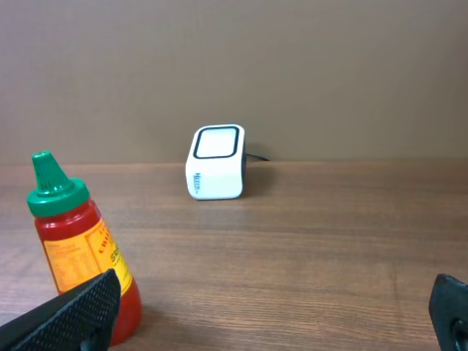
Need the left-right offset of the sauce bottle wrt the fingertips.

Left by 0.16 m.

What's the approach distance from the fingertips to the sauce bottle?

0.14 m.

